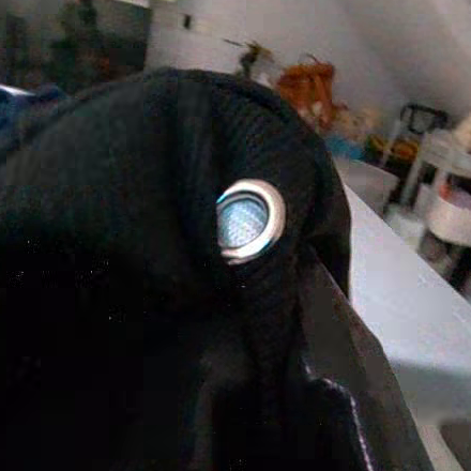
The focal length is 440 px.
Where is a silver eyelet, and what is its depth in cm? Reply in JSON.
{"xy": [251, 209], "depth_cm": 6.8}
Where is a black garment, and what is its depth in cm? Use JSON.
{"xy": [20, 252], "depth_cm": 6.0}
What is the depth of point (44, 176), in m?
0.06
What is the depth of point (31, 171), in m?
0.06
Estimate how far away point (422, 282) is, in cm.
42.7
